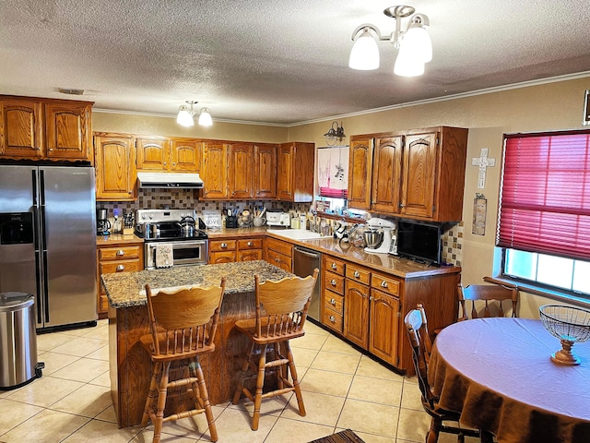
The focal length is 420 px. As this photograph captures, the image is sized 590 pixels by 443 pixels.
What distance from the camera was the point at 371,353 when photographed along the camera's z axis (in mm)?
3920

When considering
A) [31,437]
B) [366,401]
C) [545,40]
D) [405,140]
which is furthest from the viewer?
[405,140]

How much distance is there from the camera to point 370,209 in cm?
438

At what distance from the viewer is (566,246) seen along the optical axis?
3.04 m

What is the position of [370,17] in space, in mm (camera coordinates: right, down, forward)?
(361, -982, 2037)

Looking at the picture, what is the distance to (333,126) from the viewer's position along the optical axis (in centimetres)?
541

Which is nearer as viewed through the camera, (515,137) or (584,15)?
(584,15)

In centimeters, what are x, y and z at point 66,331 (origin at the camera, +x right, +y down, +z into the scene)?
(-243, 117, 452)

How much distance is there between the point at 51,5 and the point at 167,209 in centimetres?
390

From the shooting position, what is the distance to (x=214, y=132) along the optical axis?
593 cm

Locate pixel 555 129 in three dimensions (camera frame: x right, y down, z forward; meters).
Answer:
(1.88, -0.66, 3.05)

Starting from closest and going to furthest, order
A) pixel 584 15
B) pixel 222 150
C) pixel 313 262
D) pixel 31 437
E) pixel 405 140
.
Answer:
pixel 584 15
pixel 31 437
pixel 405 140
pixel 313 262
pixel 222 150

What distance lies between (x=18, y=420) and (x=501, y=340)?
3.17 metres

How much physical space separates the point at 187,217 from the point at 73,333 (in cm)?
198

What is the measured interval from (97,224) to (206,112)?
2288 millimetres

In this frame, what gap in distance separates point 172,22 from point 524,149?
2697 millimetres

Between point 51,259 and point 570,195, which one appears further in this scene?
point 51,259

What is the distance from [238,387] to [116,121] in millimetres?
3778

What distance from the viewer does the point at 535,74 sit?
2979mm

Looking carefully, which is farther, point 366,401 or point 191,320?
point 366,401

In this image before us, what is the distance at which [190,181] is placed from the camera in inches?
217

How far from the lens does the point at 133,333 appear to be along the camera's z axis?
9.09 ft

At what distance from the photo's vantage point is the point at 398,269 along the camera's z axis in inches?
143
